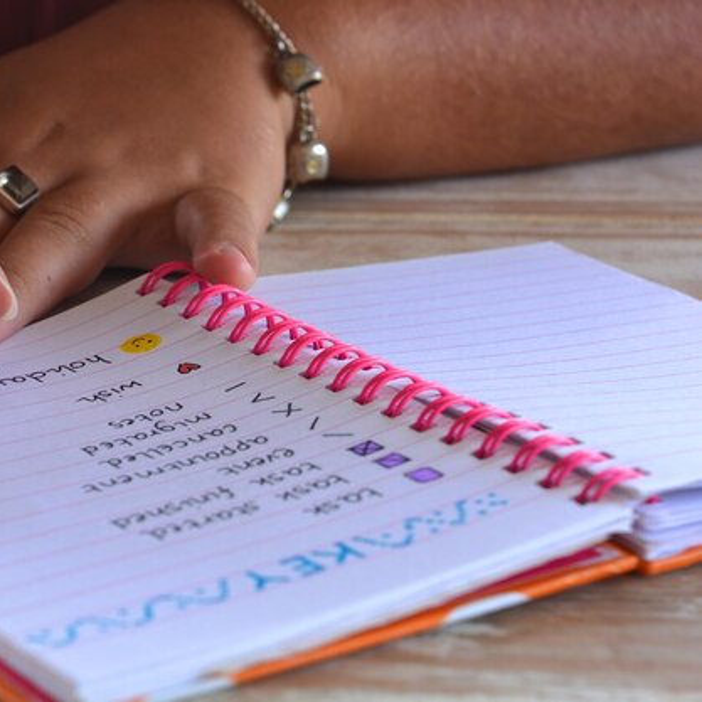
Operator: Distance of the spot at <393, 514> from the lens? Tell me briefly.
Robot: 24.8 inches from the camera.
Operator: Pick the nearer of the pink spiral coil and the spot at <24, 221>. Tell me briefly.
Robot: The pink spiral coil is nearer.
Operator: Report the point-to-point distance between the spot at <154, 148> and the pink spiral coil located at <386, 377>. Tell me briefly.
Robot: Around 8.8 inches, point to point.
Operator: What's the depth to the spot at <310, 601>? Tell me briefly.
Robot: It's 23.4 inches away.
Operator: depth from camera for the spot at <154, 148>
Tell me briefly.
Robot: Depth: 35.1 inches.
Operator: Find the real distance, not the image one, between the spot at <393, 514> and the spot at <24, 221>. Tell me briefly.
Robot: It's about 10.5 inches.
